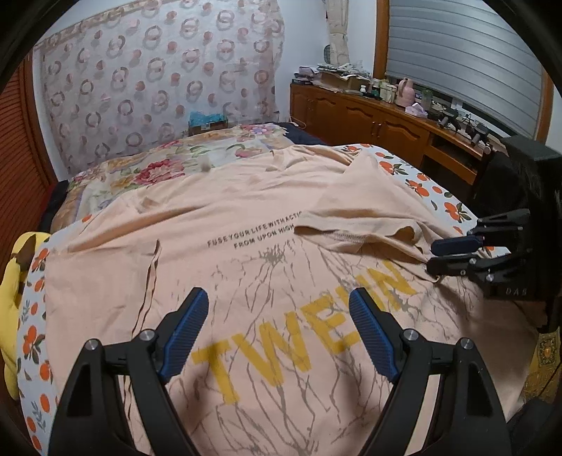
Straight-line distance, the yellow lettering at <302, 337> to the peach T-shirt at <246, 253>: 3.5 inches.
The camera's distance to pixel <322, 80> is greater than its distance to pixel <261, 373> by 54.4 inches.
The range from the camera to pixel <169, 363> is 2.4 inches.
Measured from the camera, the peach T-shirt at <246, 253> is 7.5 inches away.
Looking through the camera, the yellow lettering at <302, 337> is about 5.4 inches away.
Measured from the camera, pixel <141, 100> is 50.6 inches away.
